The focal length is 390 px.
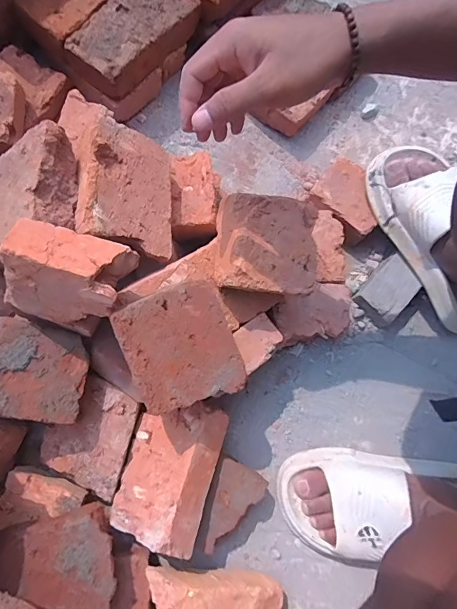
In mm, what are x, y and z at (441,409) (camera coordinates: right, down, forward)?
(212, 106, 449)

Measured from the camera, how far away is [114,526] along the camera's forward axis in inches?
17.26

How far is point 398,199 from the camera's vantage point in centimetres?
54.7

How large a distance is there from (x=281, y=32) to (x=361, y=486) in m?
0.477

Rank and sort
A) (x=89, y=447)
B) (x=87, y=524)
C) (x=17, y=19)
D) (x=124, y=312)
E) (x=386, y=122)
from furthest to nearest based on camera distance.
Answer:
(x=386, y=122) → (x=17, y=19) → (x=89, y=447) → (x=87, y=524) → (x=124, y=312)

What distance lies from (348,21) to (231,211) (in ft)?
0.605

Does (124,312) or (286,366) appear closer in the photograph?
(124,312)

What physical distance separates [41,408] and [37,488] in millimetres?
121

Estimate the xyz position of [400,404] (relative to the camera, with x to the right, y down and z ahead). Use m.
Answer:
(0.225, 0.133, 0.584)

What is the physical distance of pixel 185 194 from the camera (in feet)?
1.608

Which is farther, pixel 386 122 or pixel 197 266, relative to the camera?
pixel 386 122

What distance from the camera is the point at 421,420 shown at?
58.2 cm

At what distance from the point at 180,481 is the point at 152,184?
1.071 ft

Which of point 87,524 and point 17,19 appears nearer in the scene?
point 87,524

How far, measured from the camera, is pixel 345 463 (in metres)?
0.525

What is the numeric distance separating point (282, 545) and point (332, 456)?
12.8 cm

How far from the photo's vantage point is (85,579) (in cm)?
39.7

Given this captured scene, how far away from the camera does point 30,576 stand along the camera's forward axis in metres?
0.383

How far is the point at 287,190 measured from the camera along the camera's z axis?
2.052 feet

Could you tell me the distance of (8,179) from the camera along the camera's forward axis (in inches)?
15.02

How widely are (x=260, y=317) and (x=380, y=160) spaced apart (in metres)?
0.284

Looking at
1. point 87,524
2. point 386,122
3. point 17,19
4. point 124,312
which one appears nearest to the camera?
point 124,312

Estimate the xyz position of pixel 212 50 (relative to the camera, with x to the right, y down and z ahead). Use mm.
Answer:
(-13, -193, 291)
